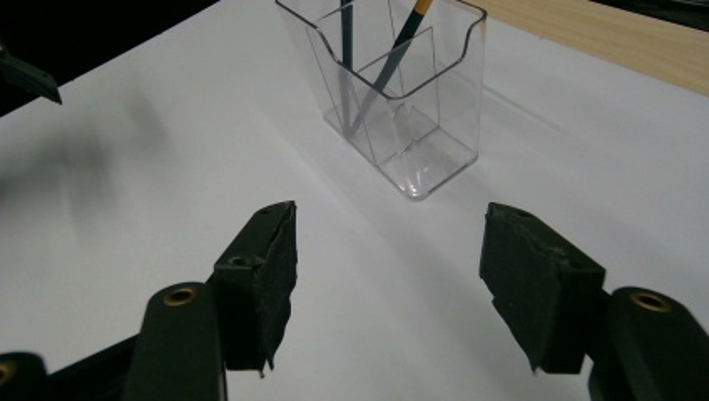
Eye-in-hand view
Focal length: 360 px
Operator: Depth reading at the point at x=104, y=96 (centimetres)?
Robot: 43.3 centimetres
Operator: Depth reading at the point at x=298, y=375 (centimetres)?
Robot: 19.6 centimetres
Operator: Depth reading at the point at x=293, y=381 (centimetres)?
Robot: 19.5 centimetres
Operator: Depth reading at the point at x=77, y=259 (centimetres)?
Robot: 29.1 centimetres
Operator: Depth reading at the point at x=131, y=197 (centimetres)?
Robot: 31.9 centimetres
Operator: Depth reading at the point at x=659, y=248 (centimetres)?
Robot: 18.8 centimetres
